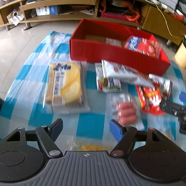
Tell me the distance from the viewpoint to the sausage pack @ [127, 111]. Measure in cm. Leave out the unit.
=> 22.1
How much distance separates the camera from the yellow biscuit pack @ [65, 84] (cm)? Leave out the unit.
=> 22.9
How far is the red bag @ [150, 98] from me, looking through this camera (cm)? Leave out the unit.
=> 24.1
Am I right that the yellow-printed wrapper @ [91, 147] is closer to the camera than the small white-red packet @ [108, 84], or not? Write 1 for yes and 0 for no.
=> 1
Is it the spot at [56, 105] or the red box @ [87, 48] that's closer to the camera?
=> spot at [56, 105]
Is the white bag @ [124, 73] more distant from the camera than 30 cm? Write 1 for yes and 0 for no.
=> 0
